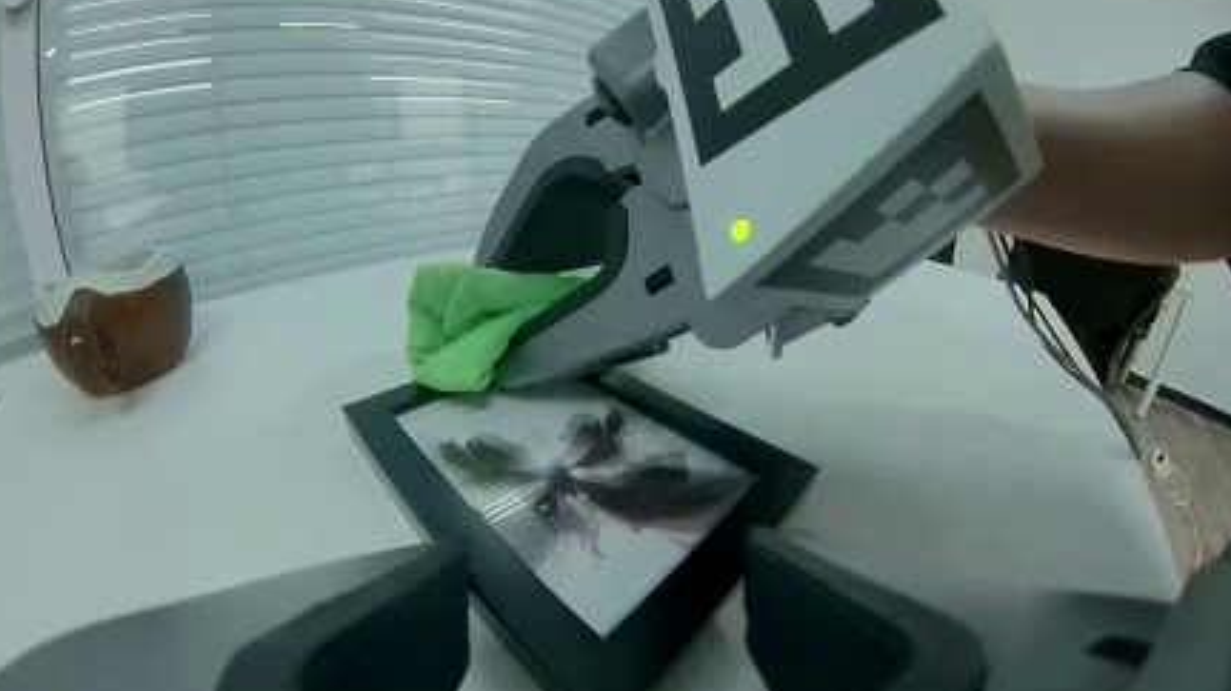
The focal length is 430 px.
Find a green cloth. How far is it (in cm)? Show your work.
Pixel: (469, 315)
Opposite edges: (487, 386), (498, 272)
Apparent size = √((498 - 487)² + (386 - 272)²) = 115 px
True size ≈ 4.5 cm
Depth = focal length · true size / apparent size = 430 · 4.5 / 115 = 16.8 cm
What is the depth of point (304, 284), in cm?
35.2
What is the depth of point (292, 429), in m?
0.17
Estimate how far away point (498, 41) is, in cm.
44.6
